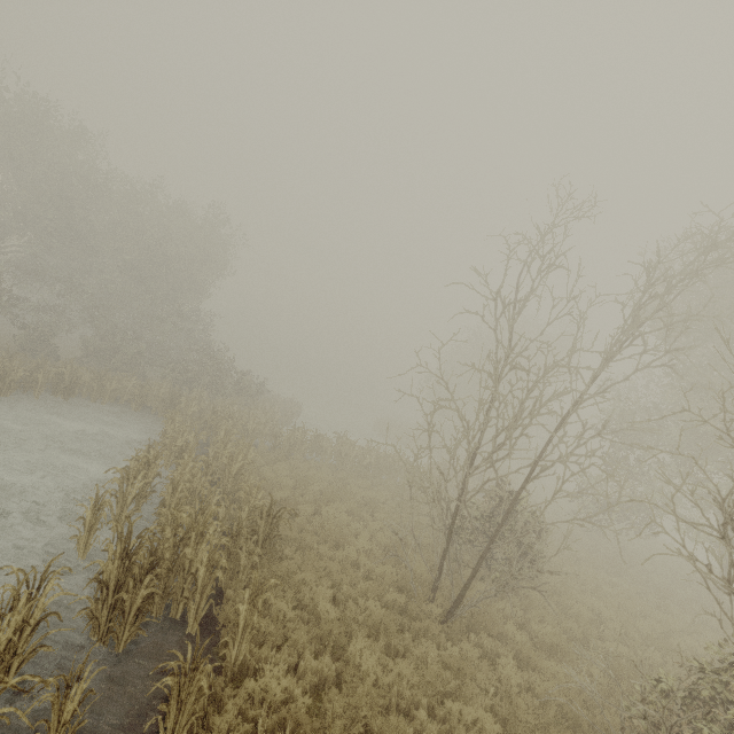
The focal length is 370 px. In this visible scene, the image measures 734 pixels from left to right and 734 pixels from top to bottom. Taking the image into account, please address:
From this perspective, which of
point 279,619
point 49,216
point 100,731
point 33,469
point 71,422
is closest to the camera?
point 100,731

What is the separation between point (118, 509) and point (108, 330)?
23.4 metres

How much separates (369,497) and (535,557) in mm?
6933

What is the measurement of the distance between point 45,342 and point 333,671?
2825cm

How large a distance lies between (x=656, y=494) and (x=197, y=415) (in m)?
22.1

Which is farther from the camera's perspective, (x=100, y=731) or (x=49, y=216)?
(x=49, y=216)

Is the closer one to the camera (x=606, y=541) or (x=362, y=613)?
(x=362, y=613)

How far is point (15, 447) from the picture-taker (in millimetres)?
11812

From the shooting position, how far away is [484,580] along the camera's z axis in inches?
450

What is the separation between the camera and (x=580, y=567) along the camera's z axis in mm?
15562

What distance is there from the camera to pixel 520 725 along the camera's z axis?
603 cm

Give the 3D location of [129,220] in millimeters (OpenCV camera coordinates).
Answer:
(-18055, -11094, 27844)

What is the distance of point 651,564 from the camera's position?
19375 millimetres

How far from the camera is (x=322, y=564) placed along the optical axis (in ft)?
30.0

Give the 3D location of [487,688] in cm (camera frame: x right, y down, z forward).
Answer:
(228, 606, 691)

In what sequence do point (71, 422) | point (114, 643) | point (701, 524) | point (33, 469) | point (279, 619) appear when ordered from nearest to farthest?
point (701, 524)
point (114, 643)
point (279, 619)
point (33, 469)
point (71, 422)

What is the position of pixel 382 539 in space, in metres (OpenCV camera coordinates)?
(0.49, 5.51, 11.71)

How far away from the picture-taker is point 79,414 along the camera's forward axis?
17.1 m

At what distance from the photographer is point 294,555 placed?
9.58 m

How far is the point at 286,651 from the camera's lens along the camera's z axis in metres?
6.14

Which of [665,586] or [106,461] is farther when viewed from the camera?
[665,586]

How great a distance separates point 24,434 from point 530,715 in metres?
16.8

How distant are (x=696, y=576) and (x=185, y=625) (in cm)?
2455
